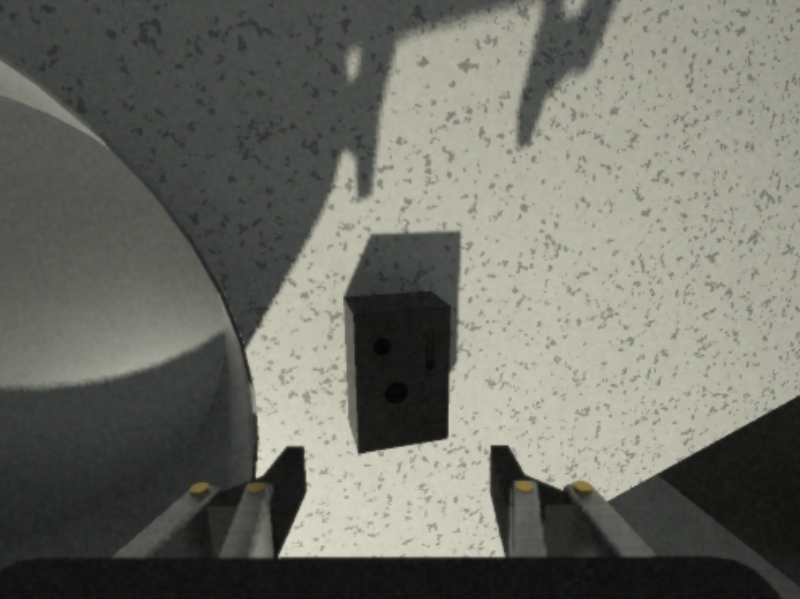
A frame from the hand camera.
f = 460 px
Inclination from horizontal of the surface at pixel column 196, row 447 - 78 deg
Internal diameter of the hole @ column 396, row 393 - 0.4 in
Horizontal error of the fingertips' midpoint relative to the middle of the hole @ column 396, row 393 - 0.7 in
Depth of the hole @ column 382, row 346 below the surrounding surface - 0.5 in
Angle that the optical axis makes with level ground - 69 deg
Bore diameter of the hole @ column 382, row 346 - 0.3 in
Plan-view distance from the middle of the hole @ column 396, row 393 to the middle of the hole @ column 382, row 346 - 1.0 in
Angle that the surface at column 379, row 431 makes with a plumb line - 90 deg
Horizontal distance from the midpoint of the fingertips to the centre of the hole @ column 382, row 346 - 0.8 in
